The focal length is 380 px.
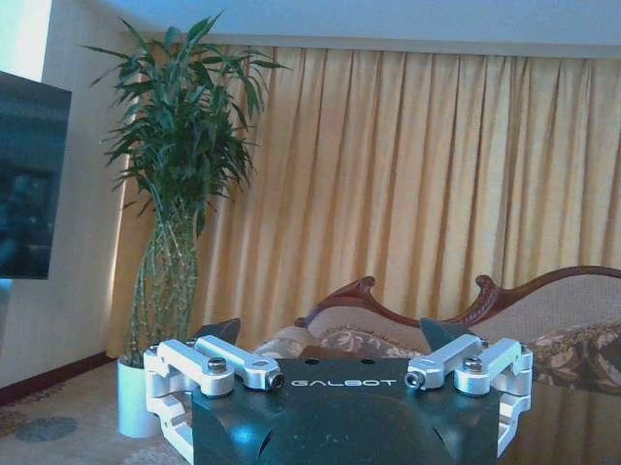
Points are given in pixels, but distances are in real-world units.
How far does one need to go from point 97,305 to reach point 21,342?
567mm

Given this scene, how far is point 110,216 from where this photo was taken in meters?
2.63

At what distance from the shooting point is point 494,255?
2.30 meters

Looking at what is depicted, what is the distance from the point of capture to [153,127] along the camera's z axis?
1832 mm

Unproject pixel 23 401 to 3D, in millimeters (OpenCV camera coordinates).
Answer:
(-1557, 889, 2046)

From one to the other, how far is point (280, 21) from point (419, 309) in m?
1.94

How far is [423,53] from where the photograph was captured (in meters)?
2.47

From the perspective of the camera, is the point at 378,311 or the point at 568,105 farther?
the point at 568,105

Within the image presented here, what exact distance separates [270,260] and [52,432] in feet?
4.79

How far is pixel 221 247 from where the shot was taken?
261.0 centimetres

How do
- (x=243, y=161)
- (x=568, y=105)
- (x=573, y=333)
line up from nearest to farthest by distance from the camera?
(x=573, y=333) < (x=243, y=161) < (x=568, y=105)

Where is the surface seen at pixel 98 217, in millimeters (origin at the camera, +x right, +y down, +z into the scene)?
(-1426, -132, 2533)

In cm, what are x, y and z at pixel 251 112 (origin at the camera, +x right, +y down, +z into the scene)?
(-36.1, -74.3, 227.6)

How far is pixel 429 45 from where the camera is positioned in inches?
92.57

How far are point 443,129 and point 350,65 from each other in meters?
0.75

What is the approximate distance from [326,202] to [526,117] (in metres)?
1.36

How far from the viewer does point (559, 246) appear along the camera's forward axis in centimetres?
232.1

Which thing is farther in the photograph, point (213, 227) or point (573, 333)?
point (213, 227)

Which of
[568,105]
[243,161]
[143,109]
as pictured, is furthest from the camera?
[568,105]

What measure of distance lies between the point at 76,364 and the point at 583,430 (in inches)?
108.76

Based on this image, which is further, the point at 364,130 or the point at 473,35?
the point at 364,130

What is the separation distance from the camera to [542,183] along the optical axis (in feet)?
7.74

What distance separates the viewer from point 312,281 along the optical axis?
253.1 cm
